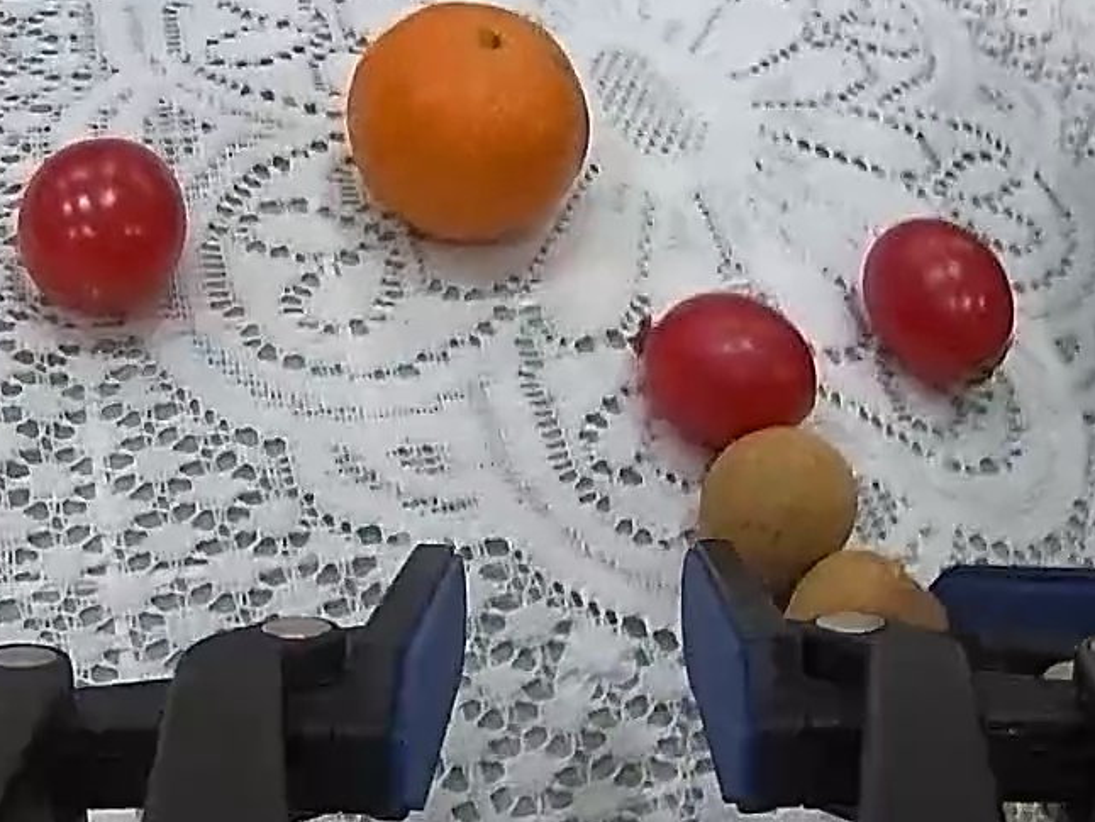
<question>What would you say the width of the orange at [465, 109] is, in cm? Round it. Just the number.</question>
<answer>5</answer>
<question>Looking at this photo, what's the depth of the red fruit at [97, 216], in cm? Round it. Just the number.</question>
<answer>20</answer>
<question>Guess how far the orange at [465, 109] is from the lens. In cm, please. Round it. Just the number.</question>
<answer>23</answer>
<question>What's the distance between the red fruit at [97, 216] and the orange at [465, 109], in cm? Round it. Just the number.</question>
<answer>7</answer>
